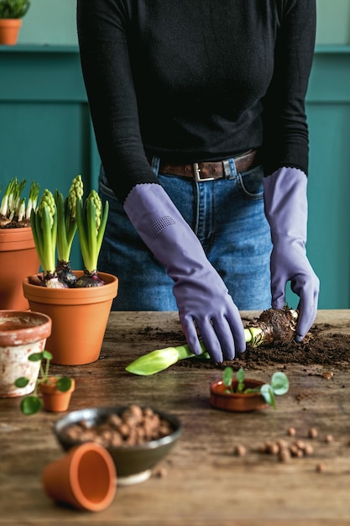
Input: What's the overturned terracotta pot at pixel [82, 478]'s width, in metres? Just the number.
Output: 0.08
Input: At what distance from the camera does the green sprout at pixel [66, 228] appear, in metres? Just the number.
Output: 1.81
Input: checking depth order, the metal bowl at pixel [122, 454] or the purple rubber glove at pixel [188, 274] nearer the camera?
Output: metal bowl
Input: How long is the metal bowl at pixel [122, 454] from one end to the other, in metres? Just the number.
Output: 0.14
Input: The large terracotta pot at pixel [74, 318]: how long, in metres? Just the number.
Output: 0.14
